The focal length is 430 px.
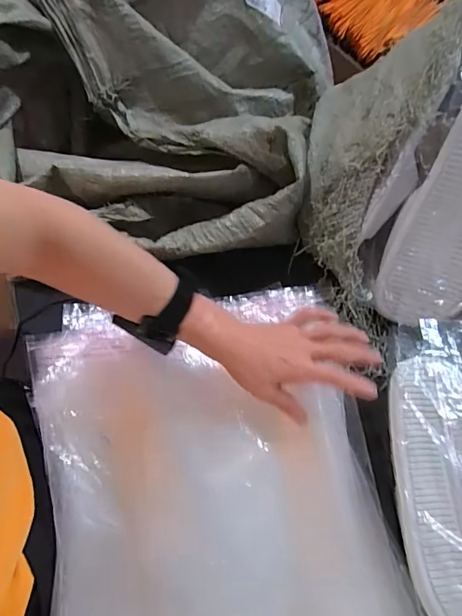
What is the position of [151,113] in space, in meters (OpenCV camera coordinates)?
(-0.119, -0.281, 0.639)

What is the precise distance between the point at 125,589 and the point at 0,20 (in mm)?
660

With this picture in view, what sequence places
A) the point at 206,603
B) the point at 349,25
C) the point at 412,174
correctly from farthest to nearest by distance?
the point at 349,25, the point at 412,174, the point at 206,603

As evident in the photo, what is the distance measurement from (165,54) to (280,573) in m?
0.641

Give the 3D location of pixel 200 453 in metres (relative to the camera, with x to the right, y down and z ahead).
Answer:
(-0.033, 0.158, 0.450)

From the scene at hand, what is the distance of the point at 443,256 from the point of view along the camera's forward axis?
0.521m

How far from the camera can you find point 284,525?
43.0 cm

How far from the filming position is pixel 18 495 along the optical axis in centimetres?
29.4

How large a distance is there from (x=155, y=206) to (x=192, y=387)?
0.252m

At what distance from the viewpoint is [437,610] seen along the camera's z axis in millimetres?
398

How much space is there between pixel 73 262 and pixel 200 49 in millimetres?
452

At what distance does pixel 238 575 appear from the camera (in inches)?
16.46

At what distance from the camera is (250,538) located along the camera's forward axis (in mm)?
428

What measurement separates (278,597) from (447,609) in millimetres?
155

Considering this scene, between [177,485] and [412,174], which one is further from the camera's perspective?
[412,174]

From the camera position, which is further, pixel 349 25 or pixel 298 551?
pixel 349 25

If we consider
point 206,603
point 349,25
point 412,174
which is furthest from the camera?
point 349,25

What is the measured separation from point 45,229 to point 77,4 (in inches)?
17.24

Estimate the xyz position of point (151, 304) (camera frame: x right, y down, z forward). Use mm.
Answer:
(-68, -1, 364)

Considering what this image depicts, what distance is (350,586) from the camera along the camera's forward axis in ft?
1.349

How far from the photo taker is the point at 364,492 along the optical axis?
43.6 cm

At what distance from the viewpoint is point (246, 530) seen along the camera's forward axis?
430mm
